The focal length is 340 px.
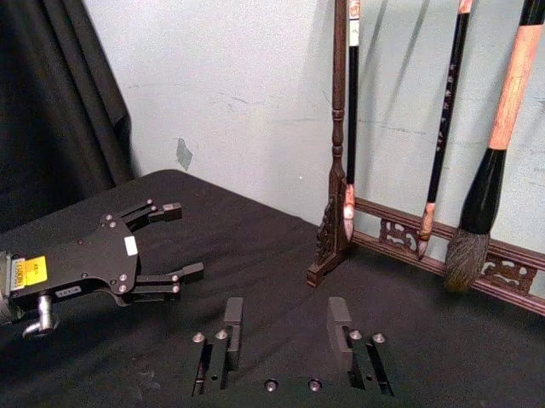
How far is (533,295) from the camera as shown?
297mm

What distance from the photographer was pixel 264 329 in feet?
1.208

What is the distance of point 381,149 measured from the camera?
0.399 meters

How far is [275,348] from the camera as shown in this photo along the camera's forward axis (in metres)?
0.347

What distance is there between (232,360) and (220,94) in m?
0.510

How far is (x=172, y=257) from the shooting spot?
0.497 metres

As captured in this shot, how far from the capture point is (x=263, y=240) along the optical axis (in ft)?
1.665

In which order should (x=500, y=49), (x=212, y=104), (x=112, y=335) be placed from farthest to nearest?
(x=212, y=104) → (x=112, y=335) → (x=500, y=49)

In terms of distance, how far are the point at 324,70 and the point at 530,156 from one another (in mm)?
236

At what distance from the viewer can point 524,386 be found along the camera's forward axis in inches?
11.33

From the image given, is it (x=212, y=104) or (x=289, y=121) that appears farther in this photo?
(x=212, y=104)

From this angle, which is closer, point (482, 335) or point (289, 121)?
point (482, 335)

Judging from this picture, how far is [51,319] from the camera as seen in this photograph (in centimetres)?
25.6

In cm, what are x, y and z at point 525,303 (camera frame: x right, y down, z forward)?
(22.7, 8.9, 29.6)

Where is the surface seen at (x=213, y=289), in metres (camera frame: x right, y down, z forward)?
(-0.073, 0.109, 0.429)

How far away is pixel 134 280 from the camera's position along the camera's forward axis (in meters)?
0.275

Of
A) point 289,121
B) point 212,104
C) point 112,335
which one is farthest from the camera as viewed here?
point 212,104

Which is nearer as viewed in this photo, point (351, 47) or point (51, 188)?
point (351, 47)

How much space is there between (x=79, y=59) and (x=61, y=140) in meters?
0.216

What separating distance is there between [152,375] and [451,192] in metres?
0.366

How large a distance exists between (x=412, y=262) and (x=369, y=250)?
0.107 meters

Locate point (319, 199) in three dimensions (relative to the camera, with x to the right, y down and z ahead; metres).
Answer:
(0.075, -0.008, 0.514)

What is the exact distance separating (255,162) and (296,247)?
17.9 centimetres
